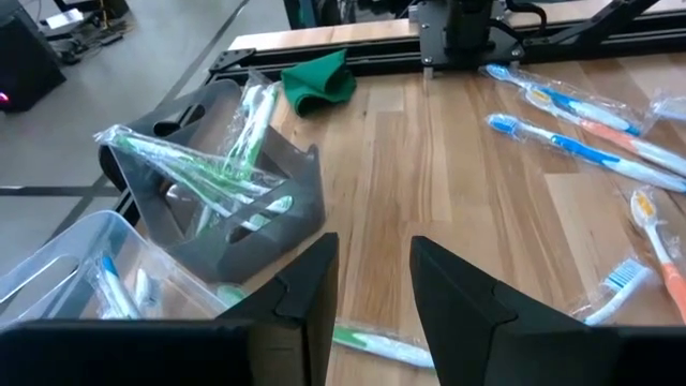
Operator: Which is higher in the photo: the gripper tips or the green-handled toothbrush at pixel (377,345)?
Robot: the gripper tips
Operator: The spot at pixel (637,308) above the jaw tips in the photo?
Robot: no
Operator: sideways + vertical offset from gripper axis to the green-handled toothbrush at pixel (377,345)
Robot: right 0.012 metres, down 0.122 metres
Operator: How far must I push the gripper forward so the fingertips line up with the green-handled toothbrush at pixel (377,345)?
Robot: 0.092 metres
